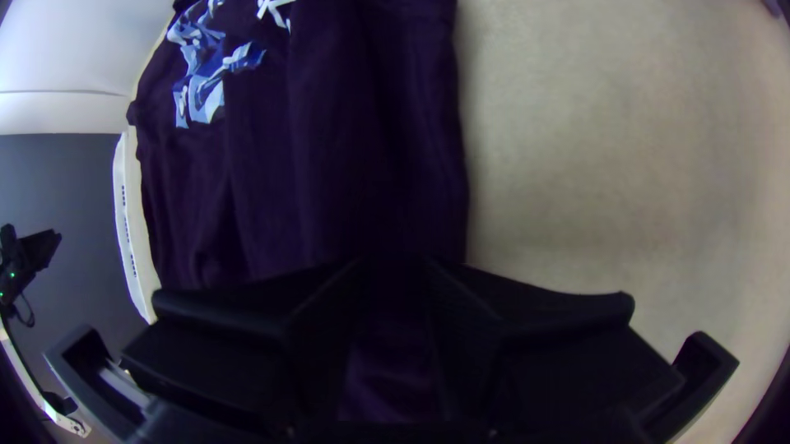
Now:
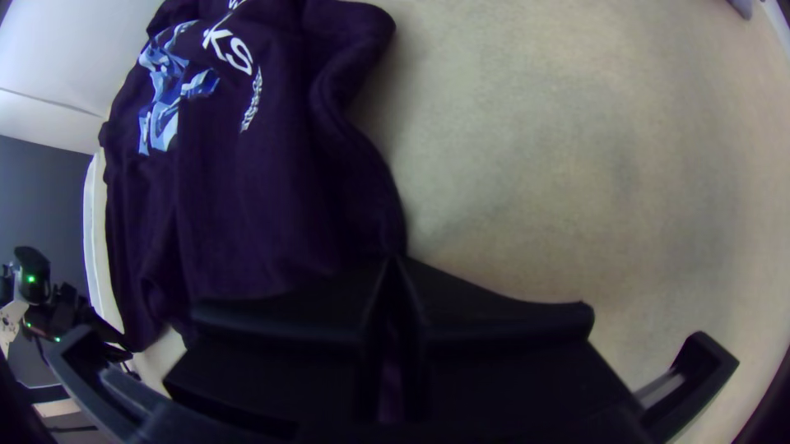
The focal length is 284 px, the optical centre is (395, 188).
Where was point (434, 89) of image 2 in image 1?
[498, 63]
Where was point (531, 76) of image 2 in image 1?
[586, 56]
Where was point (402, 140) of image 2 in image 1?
[470, 109]
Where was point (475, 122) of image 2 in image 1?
[536, 97]
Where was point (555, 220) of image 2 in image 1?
[603, 190]
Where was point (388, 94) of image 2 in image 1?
[454, 66]
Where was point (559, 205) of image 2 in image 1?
[608, 177]
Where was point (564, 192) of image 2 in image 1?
[613, 166]
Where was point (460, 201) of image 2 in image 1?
[523, 168]
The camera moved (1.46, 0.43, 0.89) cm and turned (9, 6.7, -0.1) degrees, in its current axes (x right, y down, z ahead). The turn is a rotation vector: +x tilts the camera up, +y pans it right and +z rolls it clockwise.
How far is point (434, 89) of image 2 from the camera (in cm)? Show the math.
Match in image 1: (498, 63)
Lens distortion: too large to triangulate
Estimated depth ≈ 10.6 cm
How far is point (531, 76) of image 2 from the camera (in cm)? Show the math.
Match in image 1: (586, 56)
Lens distortion: too large to triangulate
Estimated depth ≈ 9.4 cm
